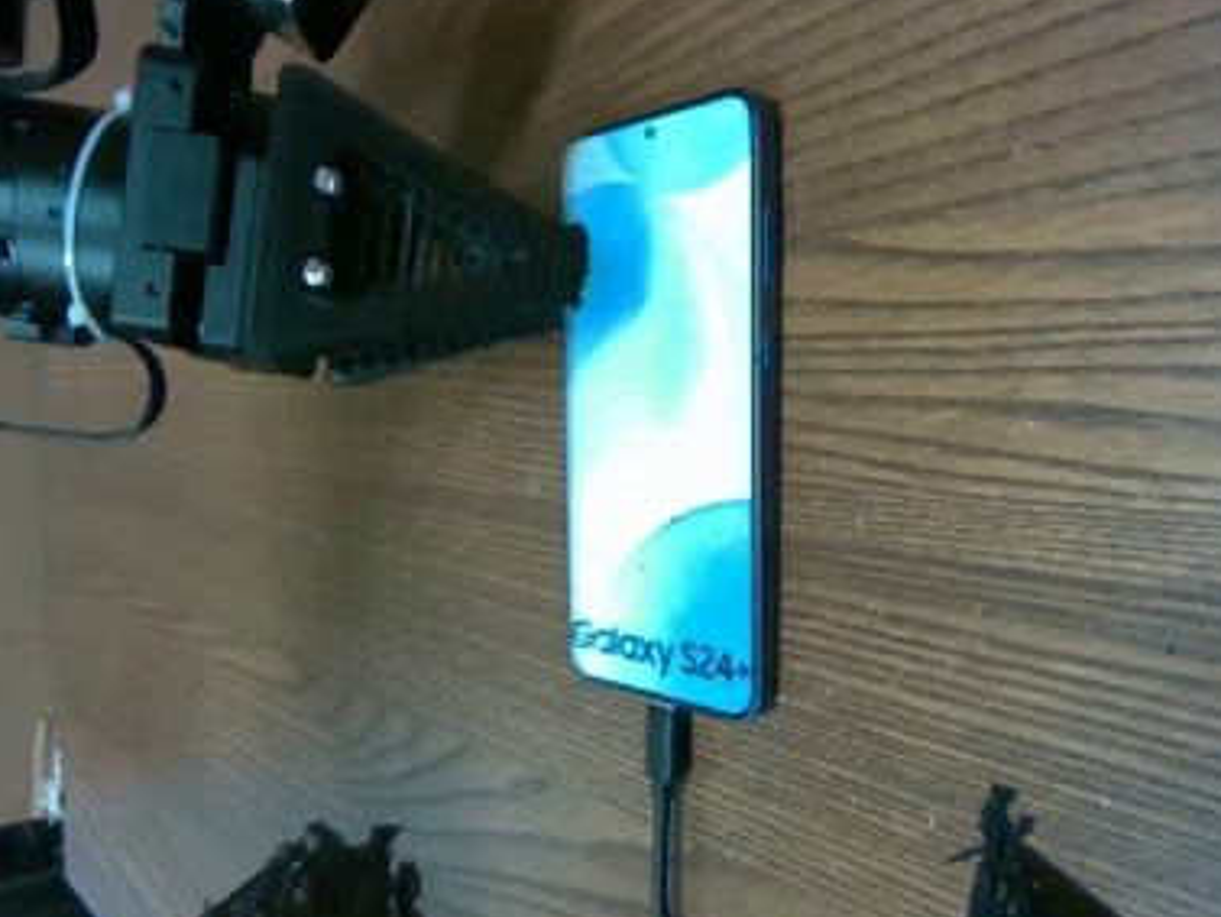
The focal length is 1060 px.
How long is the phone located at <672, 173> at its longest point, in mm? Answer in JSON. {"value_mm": 156}
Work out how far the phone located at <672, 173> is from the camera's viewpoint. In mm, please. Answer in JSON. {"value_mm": 274}
